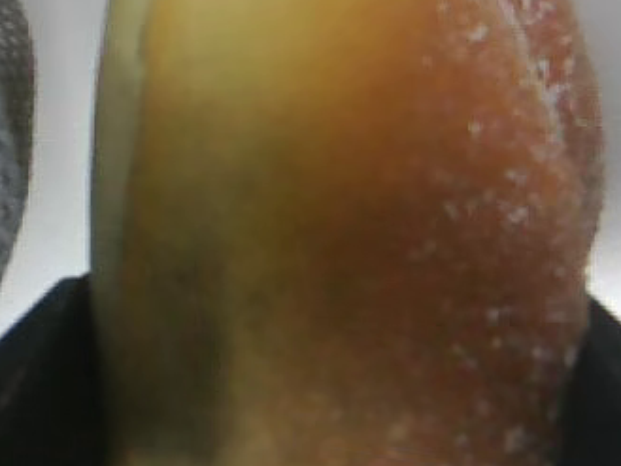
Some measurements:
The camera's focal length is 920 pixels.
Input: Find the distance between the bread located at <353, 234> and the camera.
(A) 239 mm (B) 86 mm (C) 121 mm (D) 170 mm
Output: B
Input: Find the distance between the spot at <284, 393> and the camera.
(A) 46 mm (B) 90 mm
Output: B
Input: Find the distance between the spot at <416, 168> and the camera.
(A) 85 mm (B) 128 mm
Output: A
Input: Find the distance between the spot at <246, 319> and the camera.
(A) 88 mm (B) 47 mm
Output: A
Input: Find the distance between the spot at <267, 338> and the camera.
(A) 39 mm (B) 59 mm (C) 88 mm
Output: C
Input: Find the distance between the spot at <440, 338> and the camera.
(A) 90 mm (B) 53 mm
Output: A
